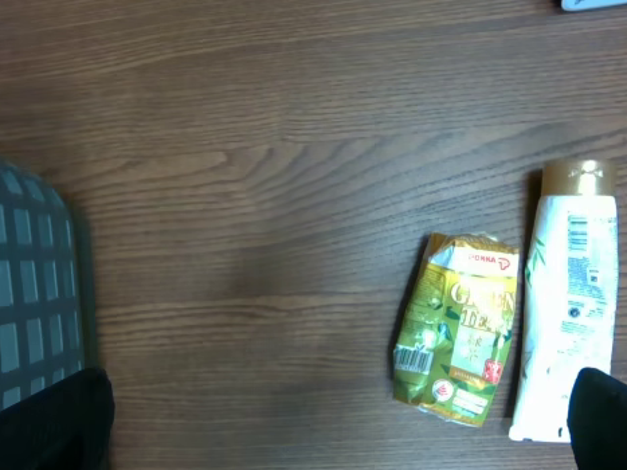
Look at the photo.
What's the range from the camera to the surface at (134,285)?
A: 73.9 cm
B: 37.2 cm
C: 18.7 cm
B
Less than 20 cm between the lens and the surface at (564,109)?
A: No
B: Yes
A
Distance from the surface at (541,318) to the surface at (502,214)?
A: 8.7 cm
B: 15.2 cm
A
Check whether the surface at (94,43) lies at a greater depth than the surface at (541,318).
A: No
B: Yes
B
